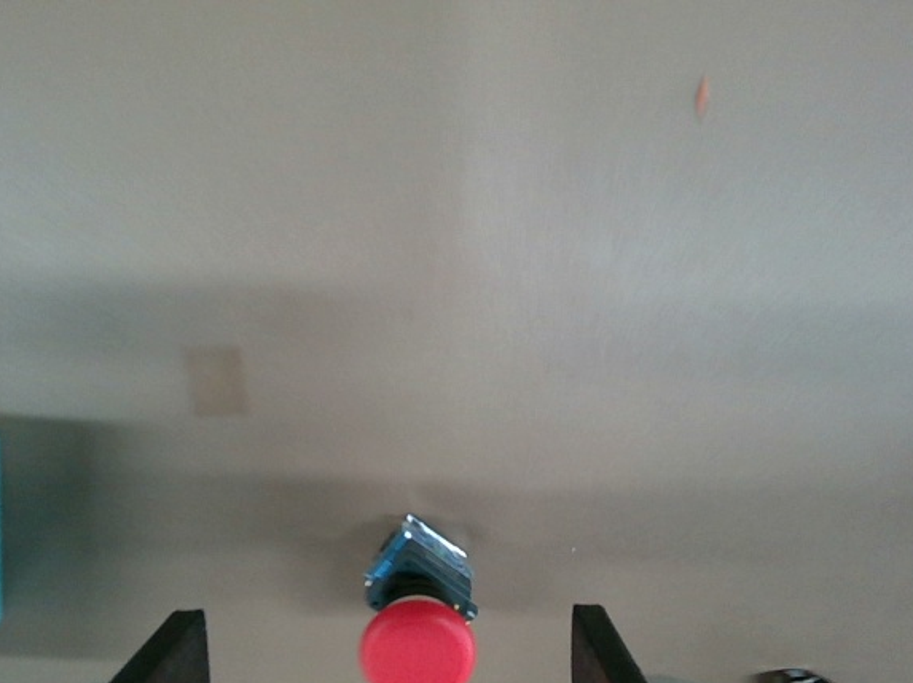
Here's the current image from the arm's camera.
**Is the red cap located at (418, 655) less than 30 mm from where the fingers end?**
no

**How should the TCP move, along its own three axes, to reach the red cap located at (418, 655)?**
6 mm right, 27 mm down and 33 mm forward

